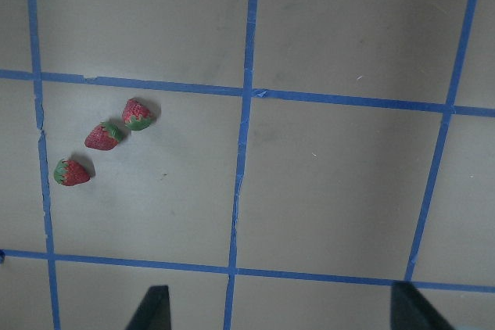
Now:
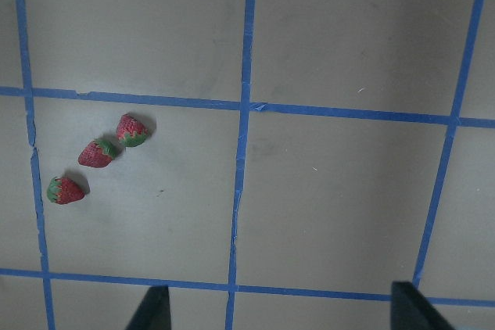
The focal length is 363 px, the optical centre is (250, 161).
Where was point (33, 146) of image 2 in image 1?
[40, 129]
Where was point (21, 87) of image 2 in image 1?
[30, 71]
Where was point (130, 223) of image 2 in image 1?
[134, 206]
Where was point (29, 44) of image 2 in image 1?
[39, 29]
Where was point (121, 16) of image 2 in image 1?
[128, 2]
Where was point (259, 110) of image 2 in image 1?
[260, 96]
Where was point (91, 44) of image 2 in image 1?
[98, 30]
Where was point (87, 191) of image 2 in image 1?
[93, 174]
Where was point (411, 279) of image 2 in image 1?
[406, 264]
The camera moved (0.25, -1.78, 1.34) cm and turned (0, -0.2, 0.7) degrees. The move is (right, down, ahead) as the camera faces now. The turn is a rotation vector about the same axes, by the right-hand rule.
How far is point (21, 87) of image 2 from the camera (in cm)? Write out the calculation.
Match in image 1: (30, 71)
Lens distortion: small
Corrected for the turn = (30, 71) rotated by (0, 0.2, -0.7) degrees = (31, 74)
Shift in y = 74 - 87 = -13 px
Pixels from centre = 74 - 161 = -87 px
Depth = (focal length * move down - pixels from centre * move ahead) / shift = (363 * (-1.78) - (-87) * 1.34) / (-13) = (-646.14 - (-116.58)) / (-13) = -529.56 / (-13) = 40.7 cm
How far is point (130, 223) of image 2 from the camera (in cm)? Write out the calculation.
Match in image 1: (134, 206)
Lens distortion: small
Corrected for the turn = (134, 206) rotated by (0, 0.2, -0.7) degrees = (136, 207)
Shift in y = 207 - 223 = -16 px
Pixels from centre = 207 - 161 = 46 px
Depth = (focal length * move down - pixels from centre * move ahead) / shift = (363 * (-1.78) - 46 * 1.34) / (-16) = (-646.14 - 61.64) / (-16) = -707.78 / (-16) = 44.2 cm
